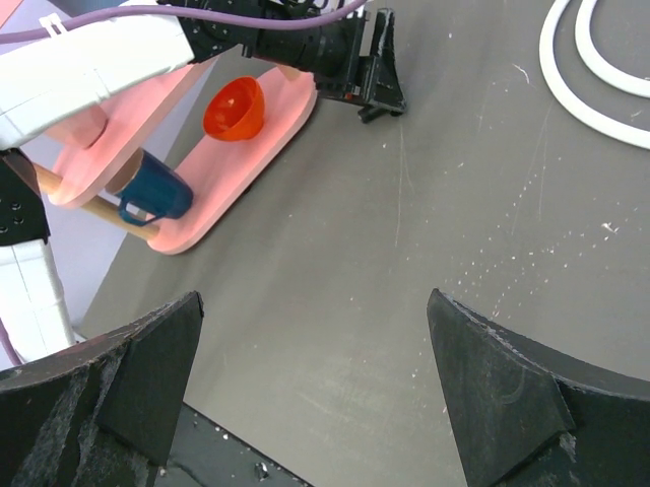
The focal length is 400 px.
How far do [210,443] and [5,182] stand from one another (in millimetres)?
351

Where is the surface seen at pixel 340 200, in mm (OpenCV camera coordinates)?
(21, -62, 528)

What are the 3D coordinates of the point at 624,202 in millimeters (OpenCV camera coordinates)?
(267, -40, 351)

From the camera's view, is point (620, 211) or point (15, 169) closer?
point (15, 169)

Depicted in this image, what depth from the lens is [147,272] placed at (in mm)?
695

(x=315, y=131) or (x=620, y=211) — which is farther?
(x=315, y=131)

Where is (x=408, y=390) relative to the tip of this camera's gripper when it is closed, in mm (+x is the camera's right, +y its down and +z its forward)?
(85, 118, 233)

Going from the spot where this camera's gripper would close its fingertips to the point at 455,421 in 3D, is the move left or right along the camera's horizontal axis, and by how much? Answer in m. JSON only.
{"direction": "right", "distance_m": 0.042}

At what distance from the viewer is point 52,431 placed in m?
0.068

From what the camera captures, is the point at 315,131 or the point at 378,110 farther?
the point at 315,131

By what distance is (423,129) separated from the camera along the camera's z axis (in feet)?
1.658

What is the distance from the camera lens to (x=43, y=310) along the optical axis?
39.8cm

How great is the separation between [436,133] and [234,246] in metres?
0.327

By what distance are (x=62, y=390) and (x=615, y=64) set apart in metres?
0.530

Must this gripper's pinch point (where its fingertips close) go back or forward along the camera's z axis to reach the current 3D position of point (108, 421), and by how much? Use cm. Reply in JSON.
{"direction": "back", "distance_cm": 6.4}

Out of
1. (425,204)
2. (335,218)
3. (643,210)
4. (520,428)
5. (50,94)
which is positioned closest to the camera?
(520,428)

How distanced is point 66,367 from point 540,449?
0.093 m

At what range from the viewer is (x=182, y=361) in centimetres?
12.9

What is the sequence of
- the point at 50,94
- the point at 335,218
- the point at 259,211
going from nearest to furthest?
the point at 50,94
the point at 335,218
the point at 259,211

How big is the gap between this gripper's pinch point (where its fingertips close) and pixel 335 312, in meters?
0.317

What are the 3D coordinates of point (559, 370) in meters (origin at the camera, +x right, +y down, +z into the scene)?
(0.045, 0.024, 0.076)

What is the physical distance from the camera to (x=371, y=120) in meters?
0.556

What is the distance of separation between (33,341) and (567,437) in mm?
489

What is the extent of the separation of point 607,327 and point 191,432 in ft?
1.530

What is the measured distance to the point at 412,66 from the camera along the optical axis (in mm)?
561

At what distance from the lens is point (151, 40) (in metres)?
0.333

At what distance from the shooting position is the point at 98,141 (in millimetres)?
538
